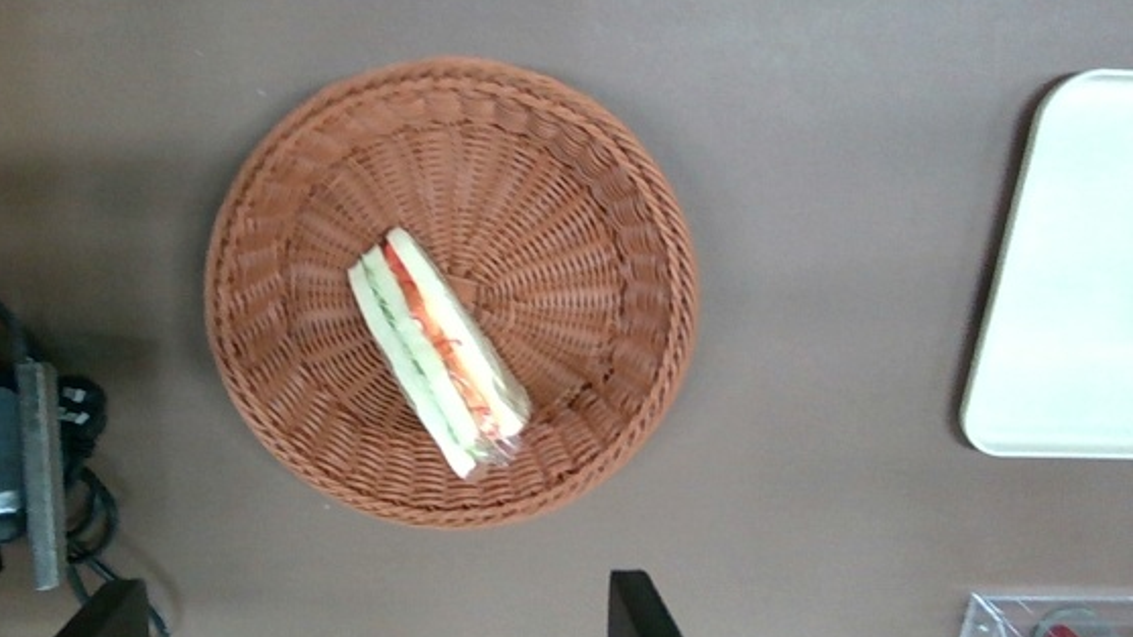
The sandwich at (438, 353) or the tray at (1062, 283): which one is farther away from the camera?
The tray.
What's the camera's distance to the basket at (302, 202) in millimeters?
About 495 millimeters.
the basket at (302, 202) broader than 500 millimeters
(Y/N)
N.
